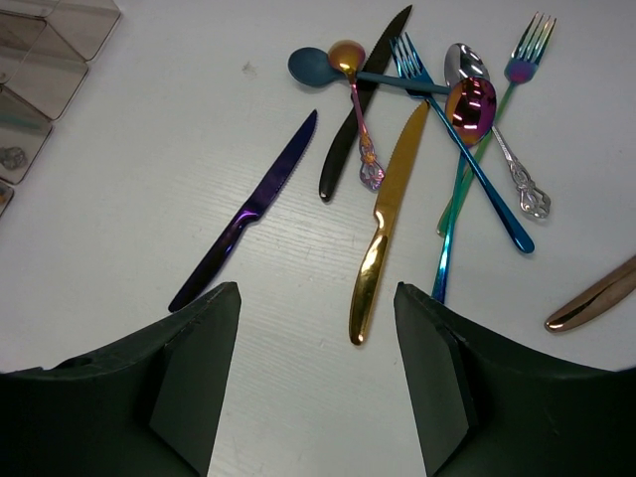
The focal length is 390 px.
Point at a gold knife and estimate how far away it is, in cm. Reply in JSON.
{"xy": [400, 164], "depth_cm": 31.8}
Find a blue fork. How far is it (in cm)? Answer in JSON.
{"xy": [409, 65], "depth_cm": 34.4}
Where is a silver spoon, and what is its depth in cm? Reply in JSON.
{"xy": [462, 64], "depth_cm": 32.1}
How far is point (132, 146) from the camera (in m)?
0.380
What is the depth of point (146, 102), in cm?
39.5
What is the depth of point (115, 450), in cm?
6.4
